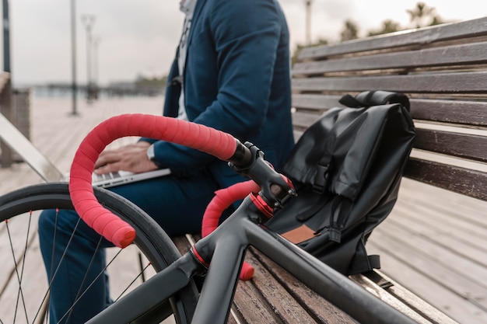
<question>Where along the depth axis is the black backpack seen at (347, 178), counting from the camera? In m, please.</question>
<answer>I'd estimate 1.68 m.</answer>
<question>Guess how far the point at (340, 235) is from the lens. In m, please.</question>
<answer>1.68 m from the camera.</answer>
<question>Camera-to-point at (177, 171) range? In m, please.</question>
<answer>1.83 m.</answer>
<question>Estimate how far from the lens the point at (331, 172) is. In m, please.</question>
<answer>1.76 m, roughly.</answer>
<question>Camera distance of the point at (320, 198)? In m, please.</question>
<answer>1.79 m or so.</answer>
